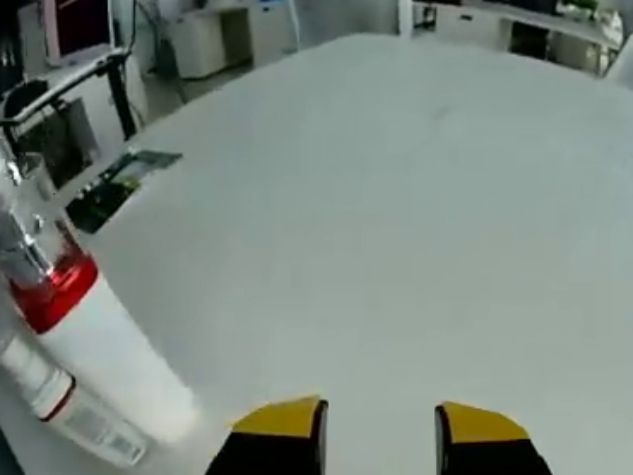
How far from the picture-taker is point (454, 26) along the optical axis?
6.055 feet

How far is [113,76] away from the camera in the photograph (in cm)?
72.2

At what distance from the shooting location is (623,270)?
0.746ft

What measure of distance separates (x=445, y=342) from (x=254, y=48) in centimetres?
318.4

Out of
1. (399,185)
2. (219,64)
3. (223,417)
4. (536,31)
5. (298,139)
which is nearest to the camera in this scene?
(223,417)

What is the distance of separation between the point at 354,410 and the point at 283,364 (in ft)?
0.176

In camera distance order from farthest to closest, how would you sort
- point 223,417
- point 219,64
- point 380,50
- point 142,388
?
point 219,64
point 380,50
point 223,417
point 142,388

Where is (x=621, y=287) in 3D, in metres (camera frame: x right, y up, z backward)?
(0.244, -0.042, -0.215)

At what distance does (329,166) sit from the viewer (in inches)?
15.13

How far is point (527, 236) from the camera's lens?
0.273m

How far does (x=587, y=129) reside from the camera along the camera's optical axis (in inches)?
17.09

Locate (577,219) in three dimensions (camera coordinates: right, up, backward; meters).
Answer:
(0.248, 0.018, -0.282)

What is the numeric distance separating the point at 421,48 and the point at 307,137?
0.587 metres

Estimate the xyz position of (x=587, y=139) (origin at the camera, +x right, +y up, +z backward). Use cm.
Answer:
(39.1, 14.9, -40.8)

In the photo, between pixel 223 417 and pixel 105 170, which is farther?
pixel 105 170

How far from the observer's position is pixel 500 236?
0.908 feet

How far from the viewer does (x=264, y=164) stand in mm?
400

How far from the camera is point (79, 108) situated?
1553 millimetres

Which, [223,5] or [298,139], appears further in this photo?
[223,5]

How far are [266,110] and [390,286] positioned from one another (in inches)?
15.18

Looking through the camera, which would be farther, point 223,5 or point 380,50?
point 223,5

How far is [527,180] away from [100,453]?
0.431 meters

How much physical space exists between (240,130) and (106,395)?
0.411 m
